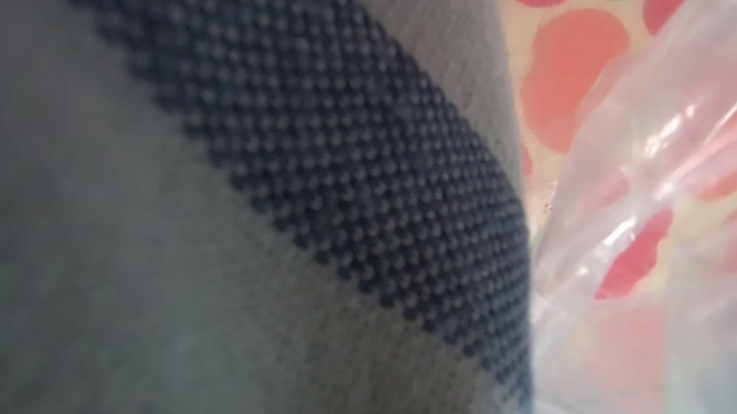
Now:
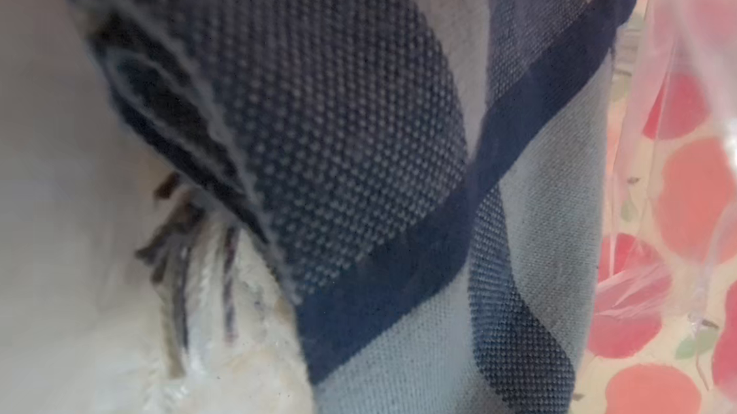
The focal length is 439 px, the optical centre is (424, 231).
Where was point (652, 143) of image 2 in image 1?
[526, 9]
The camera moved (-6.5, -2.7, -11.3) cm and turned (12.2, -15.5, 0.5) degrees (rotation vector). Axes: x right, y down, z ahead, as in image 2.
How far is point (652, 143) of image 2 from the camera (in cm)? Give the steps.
Same point in image 1: (526, 9)
Lens distortion: small, but non-square pixels can throw off triangulation
Depth by eye ≈ 69.8 cm
